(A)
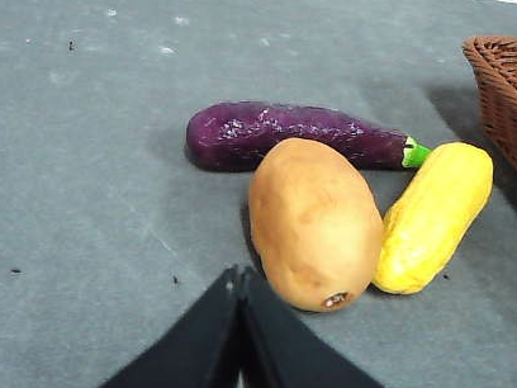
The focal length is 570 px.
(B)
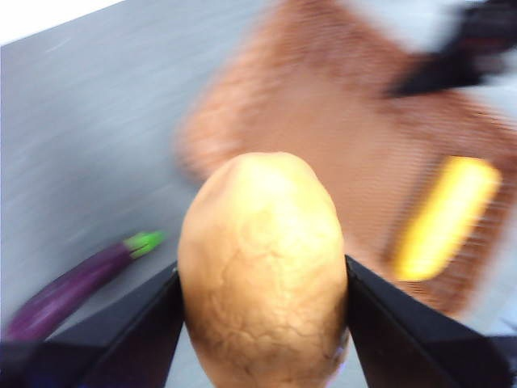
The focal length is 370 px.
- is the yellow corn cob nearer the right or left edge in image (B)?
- right
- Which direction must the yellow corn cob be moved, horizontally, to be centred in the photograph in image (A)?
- left
